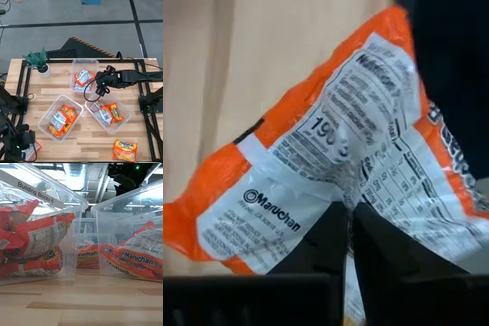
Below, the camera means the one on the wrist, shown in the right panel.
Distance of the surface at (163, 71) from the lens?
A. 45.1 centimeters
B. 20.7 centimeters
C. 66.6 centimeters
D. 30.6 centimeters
B

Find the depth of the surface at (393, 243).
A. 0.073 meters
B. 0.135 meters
A

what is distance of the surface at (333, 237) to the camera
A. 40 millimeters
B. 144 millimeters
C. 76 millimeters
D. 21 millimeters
C

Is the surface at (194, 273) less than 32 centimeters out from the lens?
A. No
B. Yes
B

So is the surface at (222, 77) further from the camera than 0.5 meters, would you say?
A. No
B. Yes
A

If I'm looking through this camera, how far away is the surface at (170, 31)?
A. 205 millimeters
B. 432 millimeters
A

